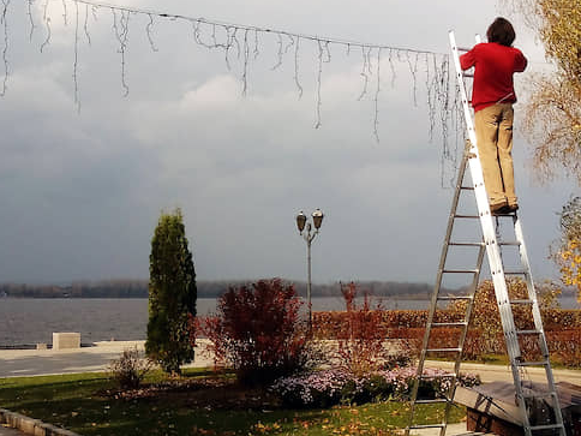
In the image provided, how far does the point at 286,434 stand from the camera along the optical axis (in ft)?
37.4

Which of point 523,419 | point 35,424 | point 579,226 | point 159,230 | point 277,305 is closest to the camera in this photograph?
point 523,419

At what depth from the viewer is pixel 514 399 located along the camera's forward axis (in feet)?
34.4

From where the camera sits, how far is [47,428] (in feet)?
40.6

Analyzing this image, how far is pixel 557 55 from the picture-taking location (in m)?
20.2

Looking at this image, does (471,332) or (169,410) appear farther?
(471,332)

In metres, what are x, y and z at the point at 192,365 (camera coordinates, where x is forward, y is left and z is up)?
(25.49, 3.08, -4.62)

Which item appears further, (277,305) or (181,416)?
(277,305)

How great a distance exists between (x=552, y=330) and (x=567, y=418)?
16276 millimetres

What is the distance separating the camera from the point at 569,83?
21.0 meters

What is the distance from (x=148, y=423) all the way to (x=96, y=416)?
1415mm

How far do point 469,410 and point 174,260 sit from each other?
1054 centimetres

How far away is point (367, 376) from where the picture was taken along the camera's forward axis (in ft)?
50.4

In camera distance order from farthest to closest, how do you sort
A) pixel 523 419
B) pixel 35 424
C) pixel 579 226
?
pixel 579 226, pixel 35 424, pixel 523 419

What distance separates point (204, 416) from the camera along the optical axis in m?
13.4

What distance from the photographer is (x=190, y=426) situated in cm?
1228

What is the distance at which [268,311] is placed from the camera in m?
16.1

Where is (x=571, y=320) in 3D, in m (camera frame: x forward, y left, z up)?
(36.75, -12.30, -4.47)

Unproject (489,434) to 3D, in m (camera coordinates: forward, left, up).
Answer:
(11.00, -2.60, -2.85)

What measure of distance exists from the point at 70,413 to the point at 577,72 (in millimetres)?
14153

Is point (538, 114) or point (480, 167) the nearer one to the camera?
point (480, 167)

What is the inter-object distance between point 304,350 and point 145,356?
19.0 ft

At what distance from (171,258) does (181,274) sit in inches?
19.9
